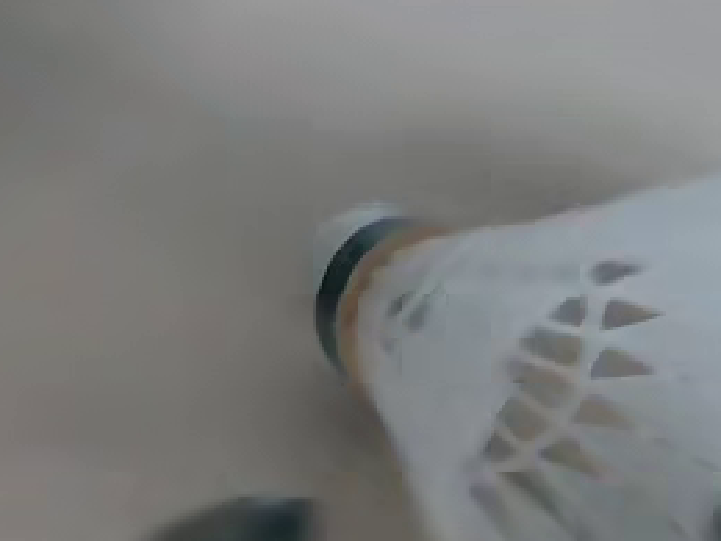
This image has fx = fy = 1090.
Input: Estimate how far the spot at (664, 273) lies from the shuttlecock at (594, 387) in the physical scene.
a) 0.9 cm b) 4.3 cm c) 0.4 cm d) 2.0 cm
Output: d
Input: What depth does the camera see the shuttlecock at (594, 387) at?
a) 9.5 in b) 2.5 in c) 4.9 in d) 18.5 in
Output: c
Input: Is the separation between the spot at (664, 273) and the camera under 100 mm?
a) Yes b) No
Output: b
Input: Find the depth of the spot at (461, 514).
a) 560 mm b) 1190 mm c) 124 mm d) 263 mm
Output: c
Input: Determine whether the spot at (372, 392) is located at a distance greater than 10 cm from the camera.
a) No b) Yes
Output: b
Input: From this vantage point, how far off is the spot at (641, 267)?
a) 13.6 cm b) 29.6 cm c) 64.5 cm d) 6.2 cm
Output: a
